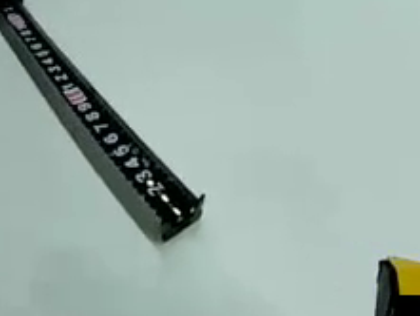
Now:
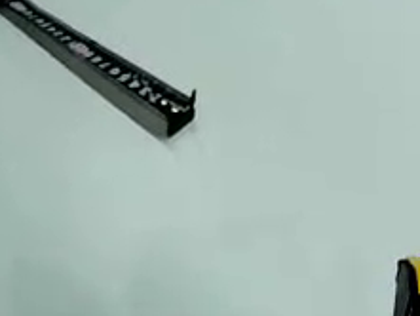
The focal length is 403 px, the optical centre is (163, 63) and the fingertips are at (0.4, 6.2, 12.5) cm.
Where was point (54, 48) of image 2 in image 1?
[46, 87]
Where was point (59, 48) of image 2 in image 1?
[53, 89]
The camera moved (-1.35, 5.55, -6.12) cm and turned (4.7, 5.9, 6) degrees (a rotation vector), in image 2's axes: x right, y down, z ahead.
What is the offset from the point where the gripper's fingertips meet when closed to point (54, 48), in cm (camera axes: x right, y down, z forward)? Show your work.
Same point in image 1: (46, 87)
Lens distortion: small
Without the rotation = (46, 87) rotated by (-4.7, -5.9, -6) degrees = (3, 137)
Parallax in y = 137 − 48 = 89 px
Pixels from centre = 137 − 63 = 74 px
Depth = (focal length × move down − pixels from centre × move ahead) ÷ parallax = (403 × 5.55 − 74 × (-6.12)) ÷ 89 = (2236.65 − (-452.88)) ÷ 89 = 2689.53 ÷ 89 = 30.2 cm
Right of the camera ≈ -8.4 cm
Down from the camera ≈ -1.2 cm
Offset = (right, down, depth) − fingertips = (-8.4, -1.2, 30.2) − (0.4, 6.2, 12.5) = (-8.8, -7.4, 17.7) cm
Would closing now pinch that exact spot? no
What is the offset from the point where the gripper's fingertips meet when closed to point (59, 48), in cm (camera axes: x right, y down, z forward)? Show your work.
Same point in image 1: (53, 89)
Lens distortion: small
Without the rotation = (53, 89) rotated by (-4.7, -5.9, -6) degrees = (11, 138)
Parallax in y = 138 − 48 = 90 px
Pixels from centre = 138 − 63 = 75 px
Depth = (focal length × move down − pixels from centre × move ahead) ÷ parallax = (403 × 5.55 − 75 × (-6.12)) ÷ 90 = (2236.65 − (-459)) ÷ 90 = 2695.65 ÷ 90 = 30.0 cm
Right of the camera ≈ -7.9 cm
Down from the camera ≈ -1.2 cm
Offset = (right, down, depth) − fingertips = (-7.9, -1.2, 30.0) − (0.4, 6.2, 12.5) = (-8.3, -7.4, 17.5) cm
Would closing now pinch that exact spot? no
